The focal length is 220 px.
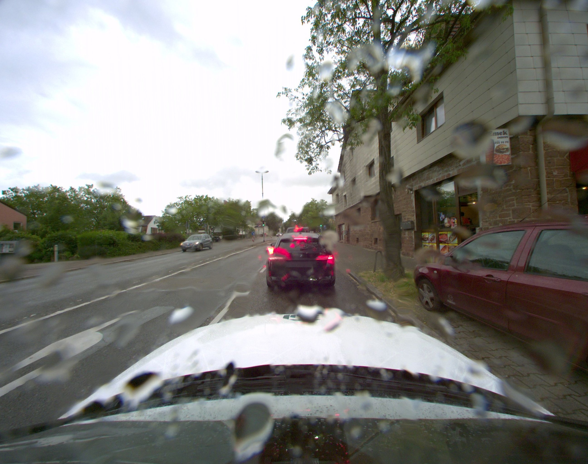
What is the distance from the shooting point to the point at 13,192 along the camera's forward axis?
1928 inches

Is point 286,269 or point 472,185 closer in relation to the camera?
point 286,269

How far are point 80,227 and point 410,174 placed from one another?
46.7 metres

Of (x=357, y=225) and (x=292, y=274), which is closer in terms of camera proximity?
(x=292, y=274)

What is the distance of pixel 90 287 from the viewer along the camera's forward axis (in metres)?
6.62

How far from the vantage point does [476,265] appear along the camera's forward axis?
2843mm

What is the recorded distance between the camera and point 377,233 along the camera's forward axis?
13.9 metres

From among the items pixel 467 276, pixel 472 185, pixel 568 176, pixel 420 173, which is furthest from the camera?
pixel 420 173

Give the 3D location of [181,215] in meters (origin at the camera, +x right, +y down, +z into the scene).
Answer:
(-27.49, -3.52, 51.96)

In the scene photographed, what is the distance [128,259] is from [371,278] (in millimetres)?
16983

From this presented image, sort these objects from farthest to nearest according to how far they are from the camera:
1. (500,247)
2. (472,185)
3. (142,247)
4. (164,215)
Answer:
(164,215) → (142,247) → (472,185) → (500,247)

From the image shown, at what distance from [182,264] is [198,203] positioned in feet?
164

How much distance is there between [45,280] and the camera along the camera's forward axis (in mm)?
8243

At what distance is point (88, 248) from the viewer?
1599 centimetres

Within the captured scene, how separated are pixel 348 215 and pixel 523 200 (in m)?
15.9

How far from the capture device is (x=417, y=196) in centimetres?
973

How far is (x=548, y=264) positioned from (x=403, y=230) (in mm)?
8893

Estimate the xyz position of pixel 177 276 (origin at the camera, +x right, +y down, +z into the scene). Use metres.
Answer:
(-4.33, 1.62, 7.93)

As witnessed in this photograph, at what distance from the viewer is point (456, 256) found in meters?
3.30

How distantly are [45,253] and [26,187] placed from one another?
57.0m

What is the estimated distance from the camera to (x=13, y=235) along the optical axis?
16.5 meters

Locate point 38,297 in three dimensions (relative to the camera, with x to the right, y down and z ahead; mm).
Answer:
(-6726, 1706, 5705)

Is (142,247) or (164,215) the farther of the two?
(164,215)
